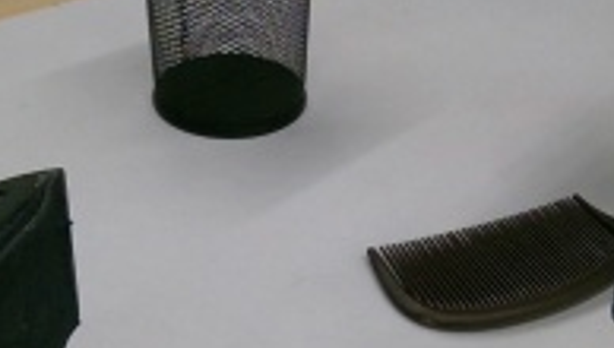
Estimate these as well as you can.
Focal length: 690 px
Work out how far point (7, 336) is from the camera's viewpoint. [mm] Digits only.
79
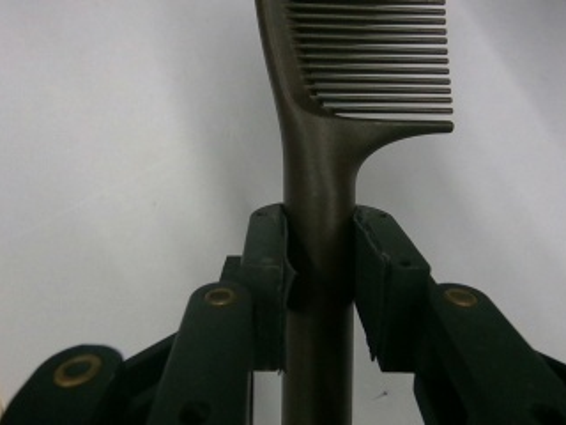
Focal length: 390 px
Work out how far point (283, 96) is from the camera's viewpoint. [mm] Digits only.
80
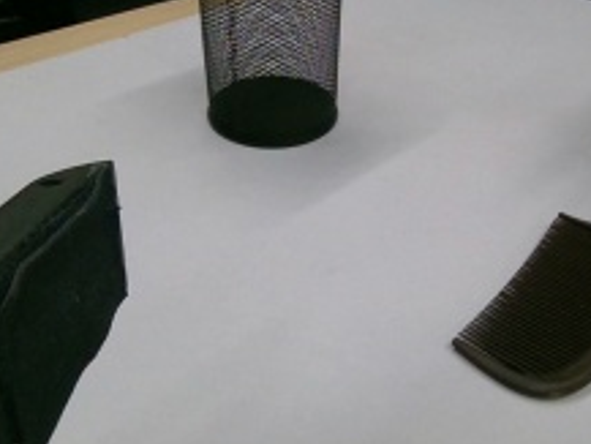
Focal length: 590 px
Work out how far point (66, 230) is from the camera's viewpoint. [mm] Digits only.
80
